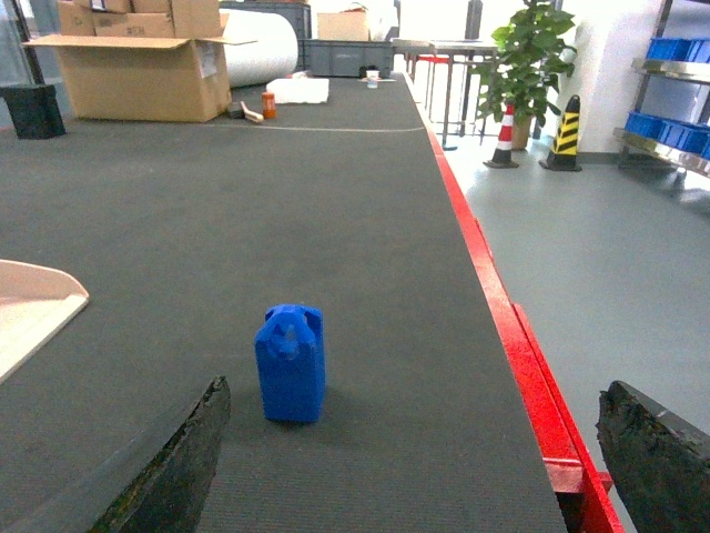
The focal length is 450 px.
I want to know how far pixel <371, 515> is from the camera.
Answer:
286mm
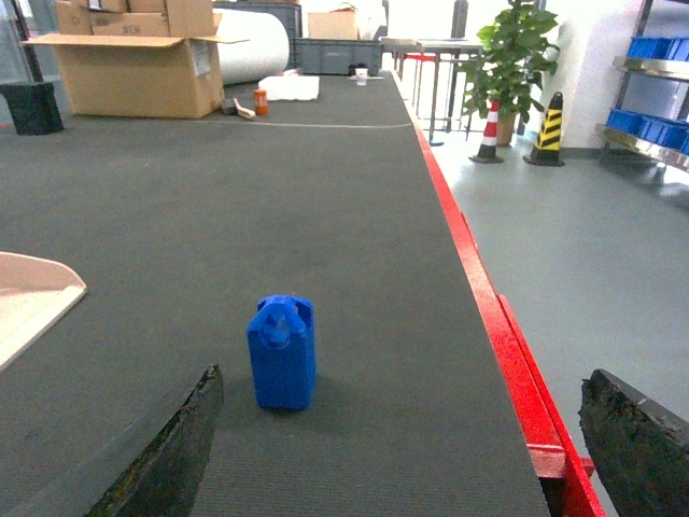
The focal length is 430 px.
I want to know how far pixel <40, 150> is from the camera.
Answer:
1090mm
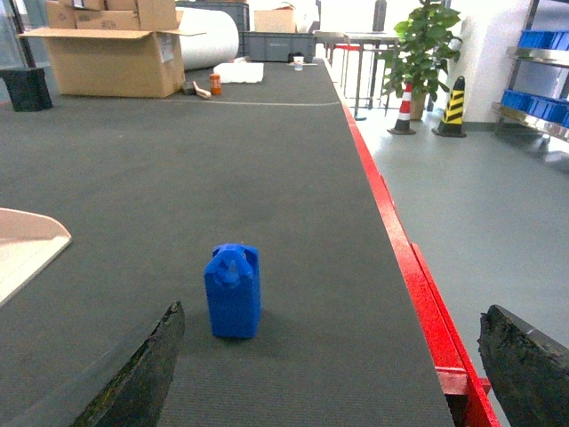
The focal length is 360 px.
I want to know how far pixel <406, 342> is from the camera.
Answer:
350mm
